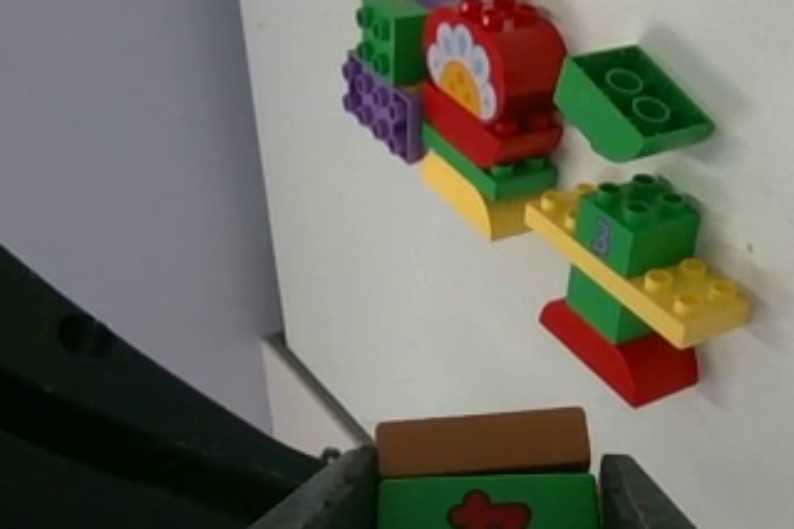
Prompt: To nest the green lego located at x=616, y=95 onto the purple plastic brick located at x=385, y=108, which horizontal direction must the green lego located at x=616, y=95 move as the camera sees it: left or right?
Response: Left.

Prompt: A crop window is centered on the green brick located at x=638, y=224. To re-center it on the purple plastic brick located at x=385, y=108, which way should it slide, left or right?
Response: Left.

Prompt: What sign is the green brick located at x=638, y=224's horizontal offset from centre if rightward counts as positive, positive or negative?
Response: Positive.

